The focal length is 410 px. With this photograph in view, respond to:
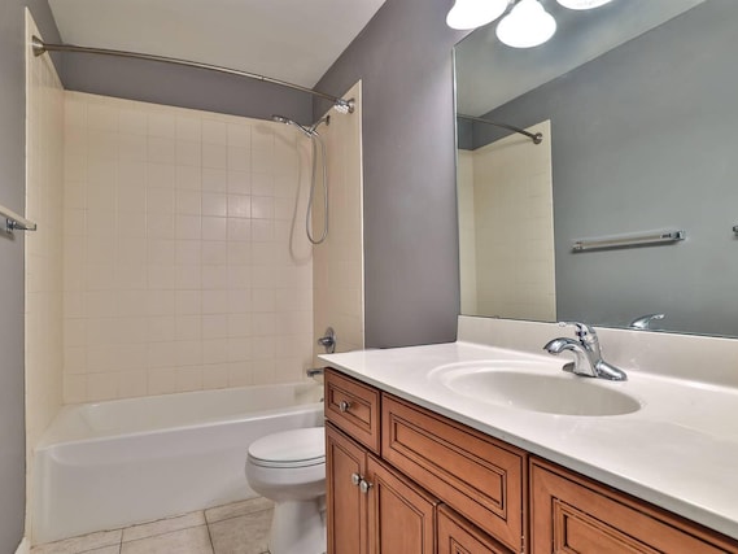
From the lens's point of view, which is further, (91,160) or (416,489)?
(91,160)

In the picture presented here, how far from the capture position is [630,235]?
1.04 m

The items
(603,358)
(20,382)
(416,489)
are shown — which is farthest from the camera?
(20,382)

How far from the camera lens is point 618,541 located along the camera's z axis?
485mm

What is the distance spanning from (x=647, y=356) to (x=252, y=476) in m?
1.34

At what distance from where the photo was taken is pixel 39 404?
5.95 feet

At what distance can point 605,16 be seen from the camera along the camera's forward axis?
1127mm

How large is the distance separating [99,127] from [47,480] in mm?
1879

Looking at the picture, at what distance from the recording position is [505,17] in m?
1.39

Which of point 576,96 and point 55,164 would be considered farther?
point 55,164

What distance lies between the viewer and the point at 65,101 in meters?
2.35

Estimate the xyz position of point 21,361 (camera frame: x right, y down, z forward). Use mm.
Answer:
(-1330, 323, 1570)

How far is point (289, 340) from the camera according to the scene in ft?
9.45

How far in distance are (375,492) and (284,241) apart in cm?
214

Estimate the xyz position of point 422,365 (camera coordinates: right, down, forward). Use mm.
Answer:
(147, 245, 1136)

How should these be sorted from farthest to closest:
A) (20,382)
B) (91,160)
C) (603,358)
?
1. (91,160)
2. (20,382)
3. (603,358)

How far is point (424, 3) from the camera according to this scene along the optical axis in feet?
5.70

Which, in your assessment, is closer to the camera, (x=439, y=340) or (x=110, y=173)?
(x=439, y=340)

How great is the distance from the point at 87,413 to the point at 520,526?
2439 mm

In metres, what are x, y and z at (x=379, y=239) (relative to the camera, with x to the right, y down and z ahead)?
(0.05, -0.19, 2.07)

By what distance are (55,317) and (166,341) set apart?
596 millimetres

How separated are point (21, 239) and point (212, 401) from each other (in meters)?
1.41

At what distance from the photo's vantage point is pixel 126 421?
2365 mm
